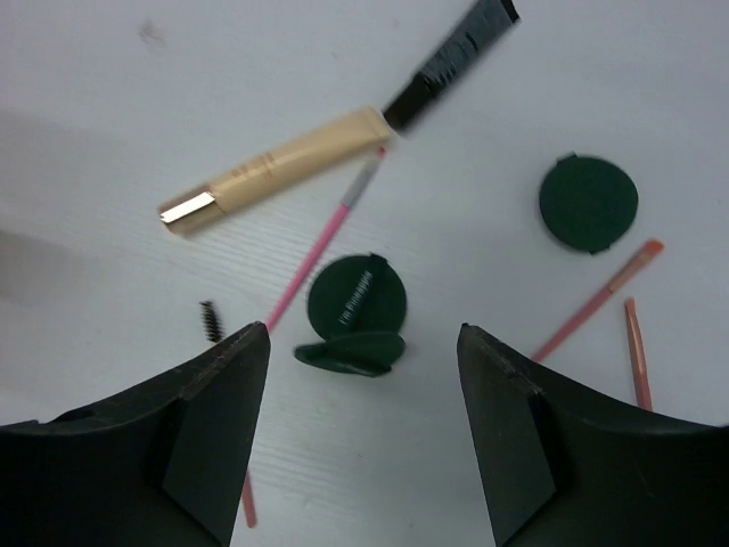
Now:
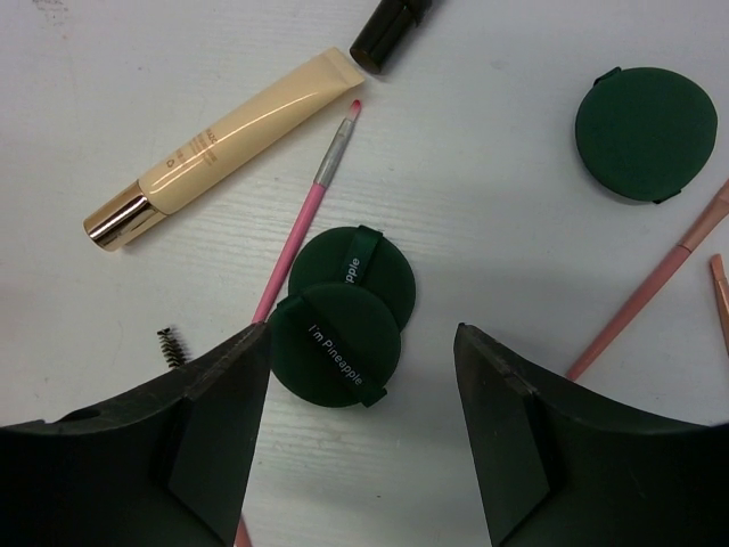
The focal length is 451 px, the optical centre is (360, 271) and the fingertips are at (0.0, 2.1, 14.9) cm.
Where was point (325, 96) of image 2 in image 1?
[360, 141]
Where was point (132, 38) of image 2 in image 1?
[214, 73]
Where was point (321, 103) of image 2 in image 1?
[356, 145]
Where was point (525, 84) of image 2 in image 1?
[507, 155]
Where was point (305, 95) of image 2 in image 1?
[346, 138]
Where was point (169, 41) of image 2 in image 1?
[242, 80]
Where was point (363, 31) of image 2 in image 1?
[395, 99]
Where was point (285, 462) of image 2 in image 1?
[287, 420]
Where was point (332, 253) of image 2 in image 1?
[348, 265]
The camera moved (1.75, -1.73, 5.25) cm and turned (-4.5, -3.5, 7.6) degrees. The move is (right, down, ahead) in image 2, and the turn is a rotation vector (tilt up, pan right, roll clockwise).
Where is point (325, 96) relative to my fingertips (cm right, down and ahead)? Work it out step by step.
Match in image 1: (360, 141)
Lens distortion: small
Corrected for the turn = (360, 141) rotated by (4.5, 3.5, -7.6) degrees = (368, 101)
Parallax in x = 368 − 325 = 43 px
Pixels from centre = 368 − 360 = 8 px
Depth = (focal length × move right − pixels from centre × move ahead) ÷ parallax = (451 × 1.75 − 8 × 5.25) ÷ 43 = (789.25 − 42) ÷ 43 = 747.25 ÷ 43 = 17.4 cm
Right of the camera = (x − centre x) × depth ÷ focal length = (325 − 360) × 17.4 ÷ 451 = -1.4 cm
Down from the camera = (y − centre y) × depth ÷ focal length = (96 − 271) × 17.4 ÷ 451 = -6.8 cm
Offset = (right, down, depth) − fingertips = (-1.4, -6.8, 17.4) − (0.0, 2.1, 14.9) = (-1.4, -8.9, 2.5) cm
Between the fingers? no
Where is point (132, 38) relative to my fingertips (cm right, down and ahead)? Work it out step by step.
Match in image 1: (214, 73)
Lens distortion: small
Corrected for the turn = (214, 73) rotated by (4.5, 3.5, -7.6) degrees = (212, 54)
Parallax in x = 212 − 132 = 80 px
Pixels from centre = 212 − 360 = -148 px
Depth = (focal length × move right − pixels from centre × move ahead) ÷ parallax = (451 × 1.75 − (-148) × 5.25) ÷ 80 = (789.25 − (-777)) ÷ 80 = 1566.25 ÷ 80 = 19.6 cm
Right of the camera ≈ -10.1 cm
Down from the camera ≈ -10.3 cm
Offset = (right, down, depth) − fingertips = (-10.1, -10.3, 19.6) − (0.0, 2.1, 14.9) = (-10.1, -12.4, 4.7) cm
Between the fingers? no
